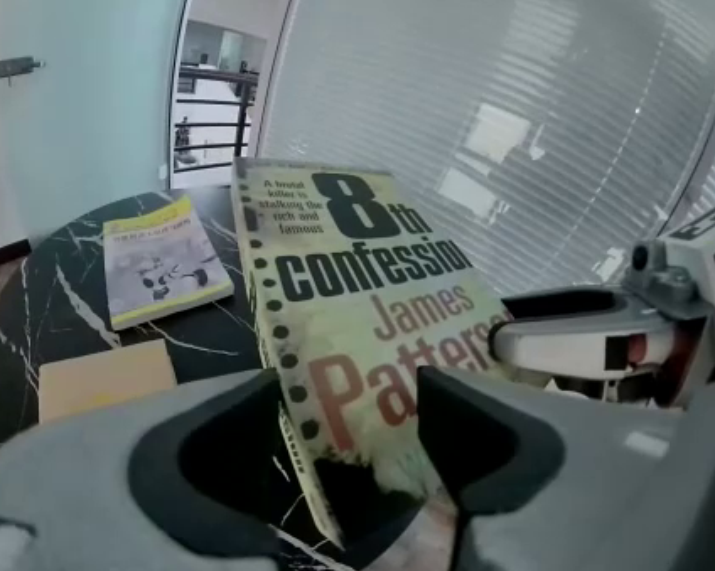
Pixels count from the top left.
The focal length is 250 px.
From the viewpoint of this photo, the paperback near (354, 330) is 11.6 centimetres away.
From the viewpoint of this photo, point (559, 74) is 30.7 centimetres away.
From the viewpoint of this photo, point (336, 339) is 11.2 centimetres away.
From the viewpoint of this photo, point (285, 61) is 58.0 centimetres away.
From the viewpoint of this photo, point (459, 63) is 39.1 centimetres away.
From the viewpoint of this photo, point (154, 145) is 117.1 centimetres away.
